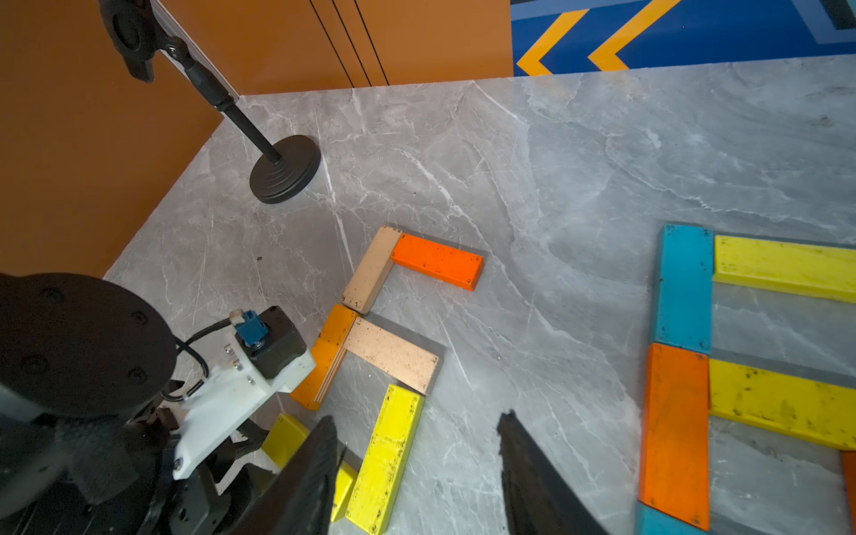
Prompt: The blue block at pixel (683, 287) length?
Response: 8.9 cm

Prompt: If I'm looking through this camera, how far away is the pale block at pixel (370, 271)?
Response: 30.4 cm

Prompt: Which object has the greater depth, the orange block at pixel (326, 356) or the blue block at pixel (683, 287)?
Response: the orange block

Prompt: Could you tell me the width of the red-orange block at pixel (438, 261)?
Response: 3.2 cm

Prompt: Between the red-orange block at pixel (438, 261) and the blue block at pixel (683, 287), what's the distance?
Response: 18.4 cm

